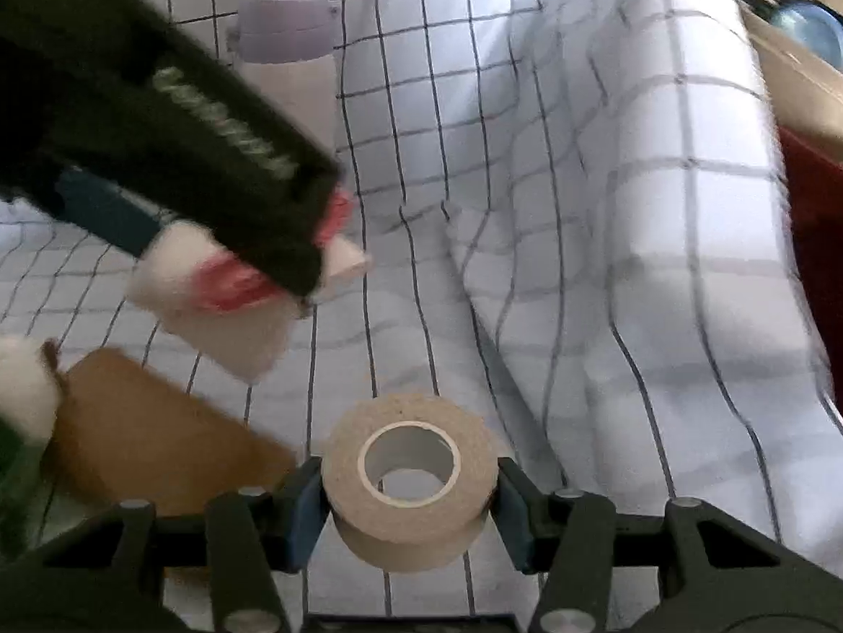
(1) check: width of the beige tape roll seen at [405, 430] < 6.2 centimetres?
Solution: yes
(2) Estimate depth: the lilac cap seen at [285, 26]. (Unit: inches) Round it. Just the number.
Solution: 10
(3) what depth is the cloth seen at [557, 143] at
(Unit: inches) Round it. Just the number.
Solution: 12
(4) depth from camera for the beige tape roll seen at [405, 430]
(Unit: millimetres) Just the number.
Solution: 128
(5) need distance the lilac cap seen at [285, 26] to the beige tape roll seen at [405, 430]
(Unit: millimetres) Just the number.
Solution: 249
